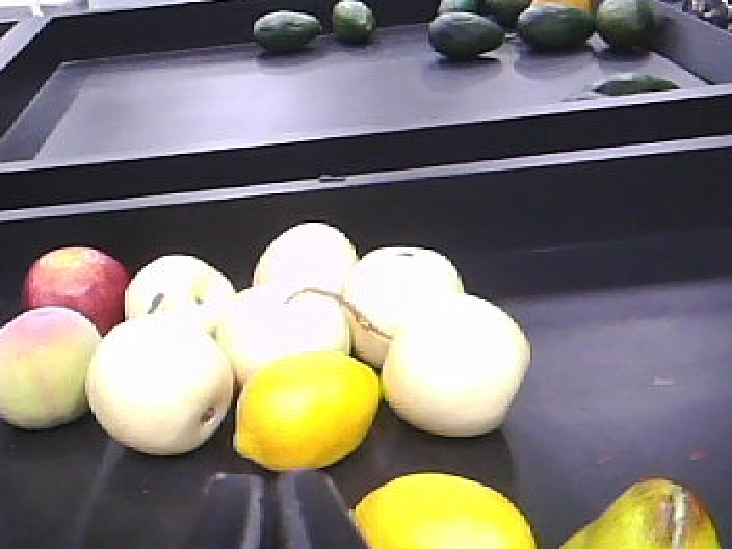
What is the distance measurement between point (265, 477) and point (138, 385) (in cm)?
8.8

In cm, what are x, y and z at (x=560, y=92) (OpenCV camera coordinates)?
(21.8, -20.6, 120.6)

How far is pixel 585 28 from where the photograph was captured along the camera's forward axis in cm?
136.4

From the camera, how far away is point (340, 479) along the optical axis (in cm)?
57.5

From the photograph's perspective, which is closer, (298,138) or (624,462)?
(624,462)

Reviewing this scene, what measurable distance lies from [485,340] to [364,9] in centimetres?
101.4

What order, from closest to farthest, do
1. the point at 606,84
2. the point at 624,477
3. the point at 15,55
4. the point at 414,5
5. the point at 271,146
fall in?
the point at 624,477, the point at 271,146, the point at 606,84, the point at 15,55, the point at 414,5

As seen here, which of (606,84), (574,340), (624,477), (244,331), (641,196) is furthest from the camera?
(606,84)

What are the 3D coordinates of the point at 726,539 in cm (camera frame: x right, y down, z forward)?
(17.1, 12.7, 51.4)

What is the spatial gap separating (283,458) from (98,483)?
115 mm

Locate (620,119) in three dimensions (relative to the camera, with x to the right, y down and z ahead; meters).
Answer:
(0.214, -0.131, 0.908)

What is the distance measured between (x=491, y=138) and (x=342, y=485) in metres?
0.428

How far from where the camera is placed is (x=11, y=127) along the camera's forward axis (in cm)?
123.4

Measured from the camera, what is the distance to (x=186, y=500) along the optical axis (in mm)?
569

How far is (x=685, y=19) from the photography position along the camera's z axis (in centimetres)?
126.8

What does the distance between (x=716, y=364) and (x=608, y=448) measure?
0.377 feet

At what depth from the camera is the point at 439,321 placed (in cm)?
58.9

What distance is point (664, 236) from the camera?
0.834m

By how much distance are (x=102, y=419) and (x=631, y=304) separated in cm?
37.2

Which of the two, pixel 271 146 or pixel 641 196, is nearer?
pixel 641 196

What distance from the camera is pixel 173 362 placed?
57.8cm

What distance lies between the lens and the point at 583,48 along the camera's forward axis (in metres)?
1.367

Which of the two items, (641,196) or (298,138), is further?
(298,138)
